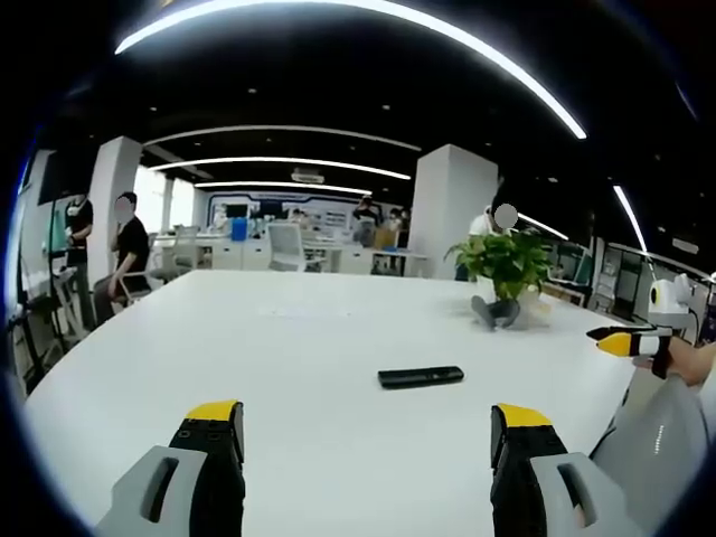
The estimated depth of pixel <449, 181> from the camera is 274 cm.
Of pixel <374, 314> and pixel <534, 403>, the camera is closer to pixel <534, 403>.
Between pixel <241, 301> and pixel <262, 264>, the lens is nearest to pixel <241, 301>.
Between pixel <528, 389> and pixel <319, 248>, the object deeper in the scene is pixel <319, 248>.
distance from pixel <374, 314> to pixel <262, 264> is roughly 211 cm
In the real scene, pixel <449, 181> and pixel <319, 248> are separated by 187 cm, point to point.
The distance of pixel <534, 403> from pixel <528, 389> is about 4 cm.
